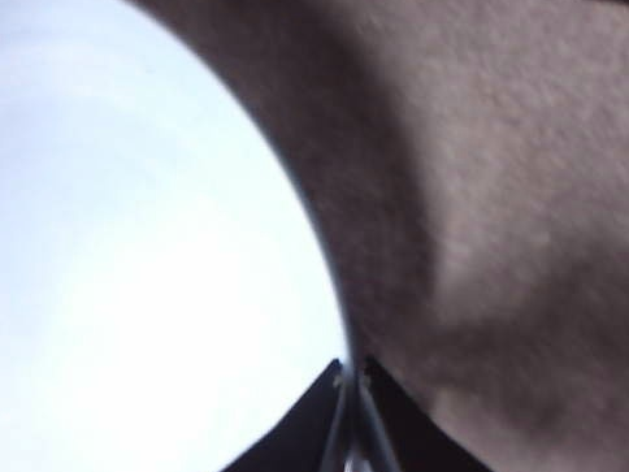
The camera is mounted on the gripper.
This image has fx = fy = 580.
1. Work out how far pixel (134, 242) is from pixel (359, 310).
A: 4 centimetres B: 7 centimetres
B
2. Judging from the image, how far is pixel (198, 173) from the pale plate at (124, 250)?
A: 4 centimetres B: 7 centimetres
A
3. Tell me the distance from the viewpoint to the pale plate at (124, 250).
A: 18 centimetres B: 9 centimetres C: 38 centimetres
A
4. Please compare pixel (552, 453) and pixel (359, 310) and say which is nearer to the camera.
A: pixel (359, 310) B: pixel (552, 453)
B
